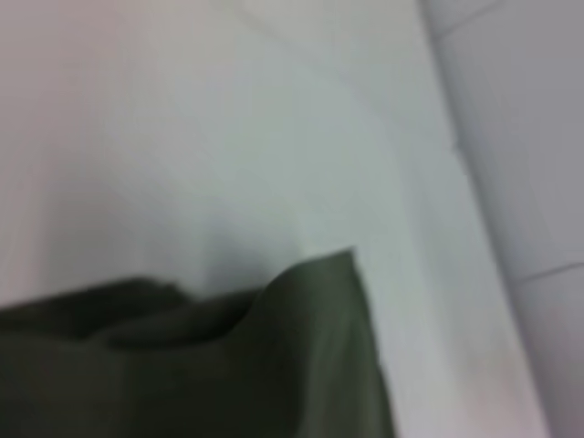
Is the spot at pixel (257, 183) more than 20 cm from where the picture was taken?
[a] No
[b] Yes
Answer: [b] Yes
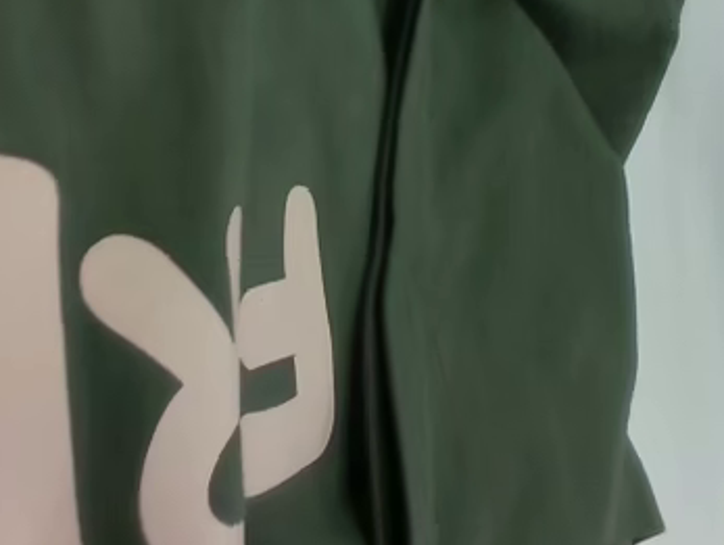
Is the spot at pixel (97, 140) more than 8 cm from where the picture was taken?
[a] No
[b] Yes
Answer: [b] Yes
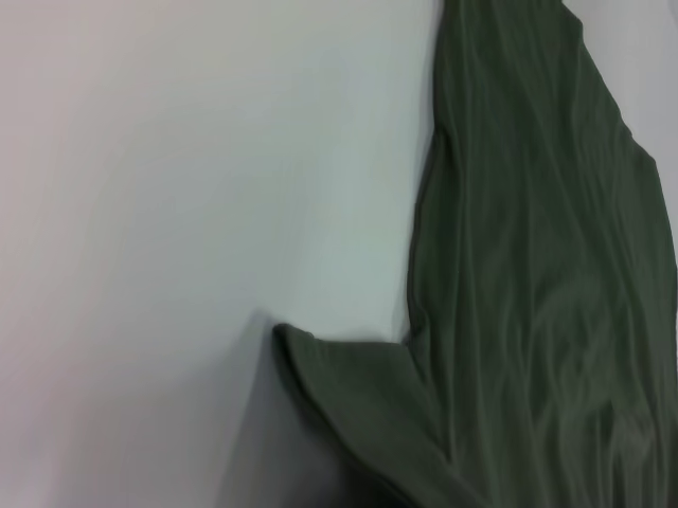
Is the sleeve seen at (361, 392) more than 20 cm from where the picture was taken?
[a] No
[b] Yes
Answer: [b] Yes
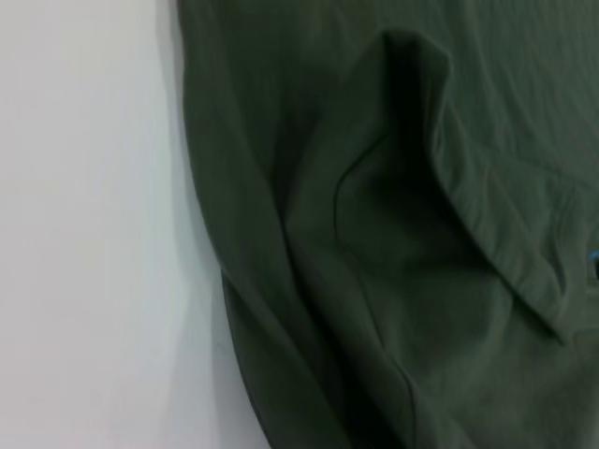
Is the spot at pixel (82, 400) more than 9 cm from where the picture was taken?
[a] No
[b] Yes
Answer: [b] Yes
